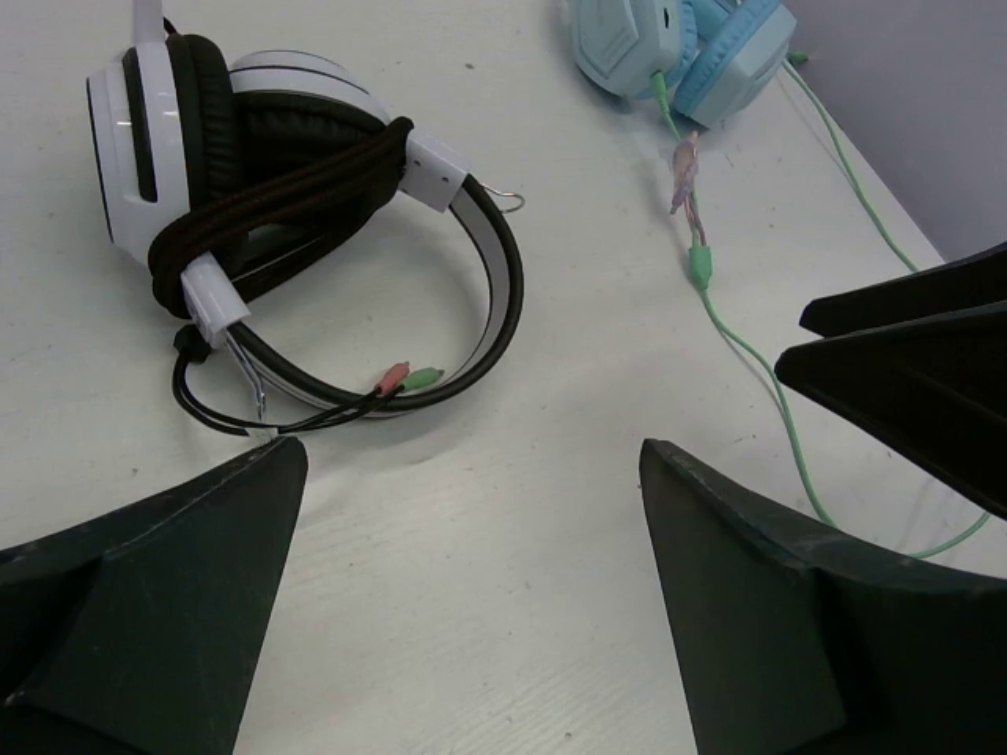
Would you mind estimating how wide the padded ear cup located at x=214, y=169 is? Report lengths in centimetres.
2.1 cm

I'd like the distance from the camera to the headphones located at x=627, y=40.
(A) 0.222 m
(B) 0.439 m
(B) 0.439 m

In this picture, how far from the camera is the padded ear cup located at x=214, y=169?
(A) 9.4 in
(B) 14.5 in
(A) 9.4 in

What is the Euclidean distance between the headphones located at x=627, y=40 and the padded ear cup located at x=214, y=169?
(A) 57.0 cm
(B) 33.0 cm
(B) 33.0 cm

